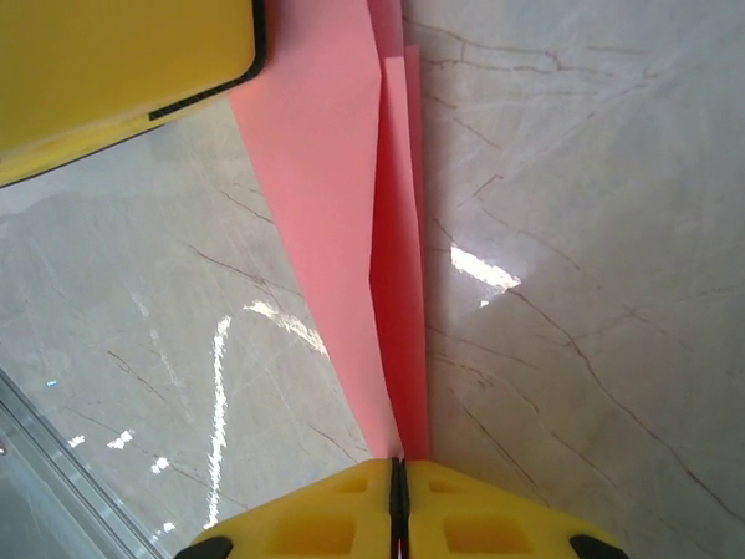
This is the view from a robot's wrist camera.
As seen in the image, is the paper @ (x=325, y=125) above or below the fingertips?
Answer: above
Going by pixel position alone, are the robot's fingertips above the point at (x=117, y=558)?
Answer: yes
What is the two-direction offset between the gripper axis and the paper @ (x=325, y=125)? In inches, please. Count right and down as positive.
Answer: (-0.5, -2.5)
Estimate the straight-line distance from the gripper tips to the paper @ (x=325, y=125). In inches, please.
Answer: 2.6
